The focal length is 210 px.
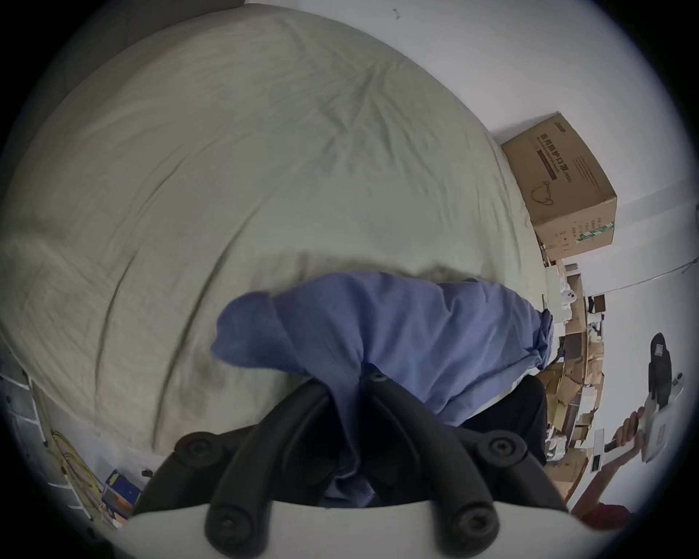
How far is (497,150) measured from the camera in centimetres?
67.0

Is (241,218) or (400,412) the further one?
(241,218)

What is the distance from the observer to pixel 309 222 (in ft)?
0.459

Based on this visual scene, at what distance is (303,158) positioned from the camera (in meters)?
0.148

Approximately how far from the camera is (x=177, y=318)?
0.283 ft

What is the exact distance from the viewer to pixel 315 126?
161 millimetres

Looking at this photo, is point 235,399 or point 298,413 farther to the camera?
point 235,399

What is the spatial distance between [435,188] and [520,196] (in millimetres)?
794

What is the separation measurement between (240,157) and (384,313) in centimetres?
14.9

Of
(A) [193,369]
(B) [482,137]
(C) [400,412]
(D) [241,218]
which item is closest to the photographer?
(C) [400,412]

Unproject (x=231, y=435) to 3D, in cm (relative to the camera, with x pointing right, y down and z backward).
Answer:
(-4.2, 5.5, -5.2)

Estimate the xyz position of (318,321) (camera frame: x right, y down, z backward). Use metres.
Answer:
(-0.016, 0.021, -0.106)

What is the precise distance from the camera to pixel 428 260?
0.197 metres

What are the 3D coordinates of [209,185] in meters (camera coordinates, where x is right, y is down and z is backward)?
(-0.093, -0.063, -0.107)

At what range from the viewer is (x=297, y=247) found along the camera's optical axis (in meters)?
0.132

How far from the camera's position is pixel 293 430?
2.15 inches

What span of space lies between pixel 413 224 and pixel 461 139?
0.395 metres

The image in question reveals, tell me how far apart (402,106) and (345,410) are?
40.7 centimetres

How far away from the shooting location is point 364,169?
0.179m

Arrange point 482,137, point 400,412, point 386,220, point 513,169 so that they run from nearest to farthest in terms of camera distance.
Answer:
point 400,412, point 386,220, point 482,137, point 513,169

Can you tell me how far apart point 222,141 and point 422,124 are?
32.3 cm

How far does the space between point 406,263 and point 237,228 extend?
138mm

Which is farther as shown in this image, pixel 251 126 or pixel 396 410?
pixel 251 126
